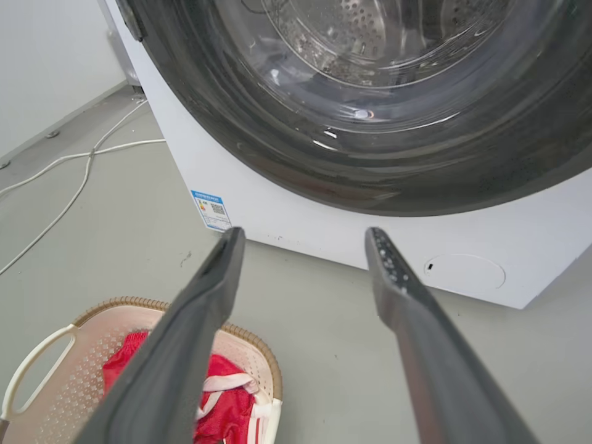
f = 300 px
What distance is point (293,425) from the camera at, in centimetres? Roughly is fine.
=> About 44 centimetres from the camera.
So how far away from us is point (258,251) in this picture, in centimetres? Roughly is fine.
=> 67 centimetres from the camera.
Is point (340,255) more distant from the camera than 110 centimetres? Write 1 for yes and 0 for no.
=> 0
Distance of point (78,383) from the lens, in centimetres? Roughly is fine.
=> The camera is 42 centimetres from point (78,383).
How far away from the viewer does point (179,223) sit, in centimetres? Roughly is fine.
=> Close to 75 centimetres.
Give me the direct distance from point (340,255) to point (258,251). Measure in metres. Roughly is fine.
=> Roughly 0.19 metres in a straight line.
